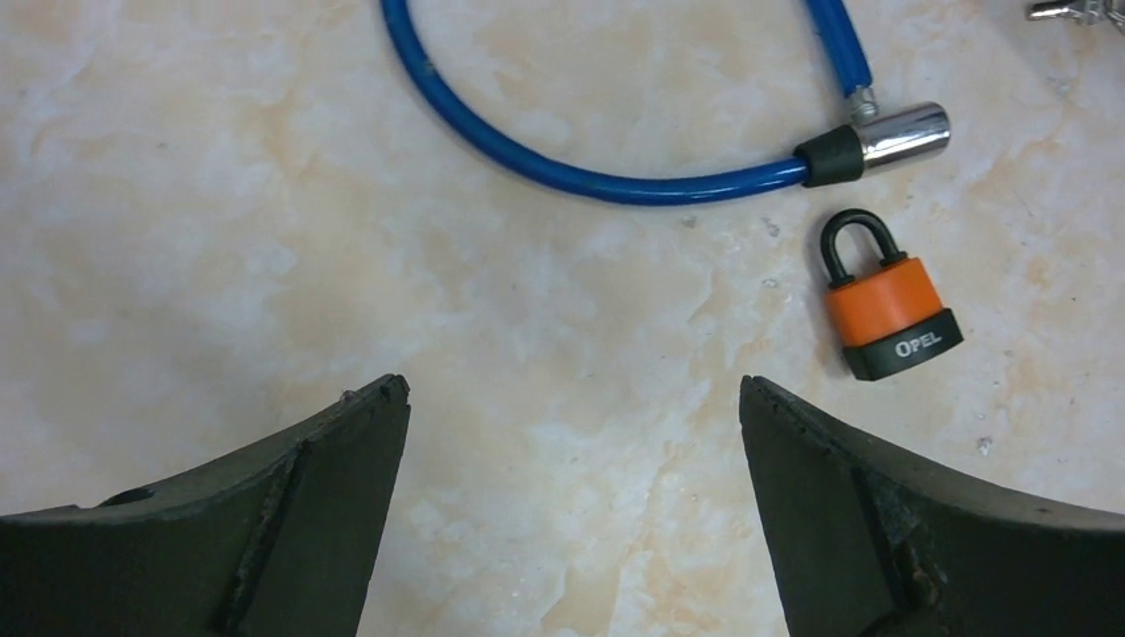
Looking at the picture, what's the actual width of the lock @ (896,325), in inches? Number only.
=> 1.7
